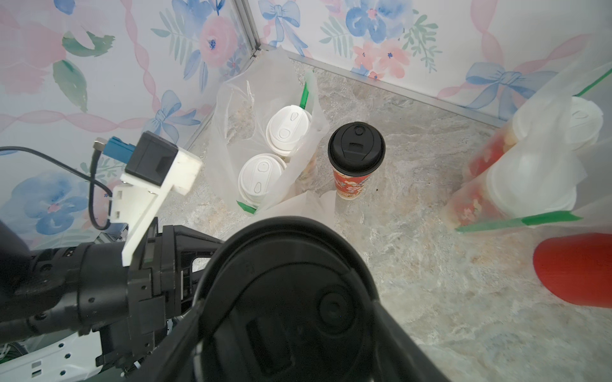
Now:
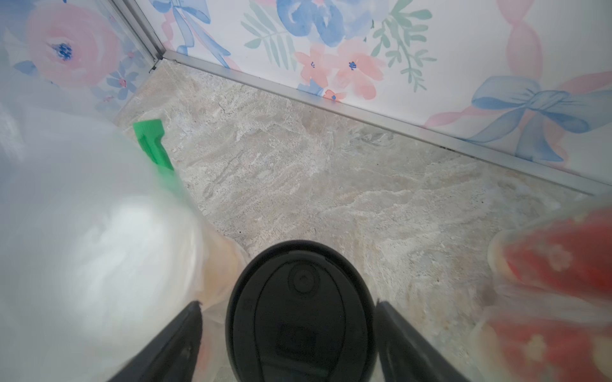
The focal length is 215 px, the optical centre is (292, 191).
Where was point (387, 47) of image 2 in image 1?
[412, 44]
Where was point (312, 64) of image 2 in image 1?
[363, 54]
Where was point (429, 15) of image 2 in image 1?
[436, 26]
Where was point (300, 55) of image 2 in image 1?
[356, 48]
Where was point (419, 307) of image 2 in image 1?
[415, 196]
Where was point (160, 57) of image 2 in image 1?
[257, 48]
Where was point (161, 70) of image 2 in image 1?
[260, 56]
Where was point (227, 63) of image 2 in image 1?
[303, 53]
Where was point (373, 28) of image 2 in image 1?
[404, 32]
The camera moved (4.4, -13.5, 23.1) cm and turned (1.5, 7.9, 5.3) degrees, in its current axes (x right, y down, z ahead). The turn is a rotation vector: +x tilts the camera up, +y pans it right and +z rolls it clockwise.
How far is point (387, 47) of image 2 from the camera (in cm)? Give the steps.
Same point in image 1: (412, 44)
Lens distortion: small, but non-square pixels can throw off triangulation
Depth by eye ≈ 29.0 cm
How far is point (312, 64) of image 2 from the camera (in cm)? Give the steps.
Same point in image 1: (363, 54)
Lens distortion: small, but non-square pixels can throw off triangulation
Depth by eye ≈ 36.4 cm
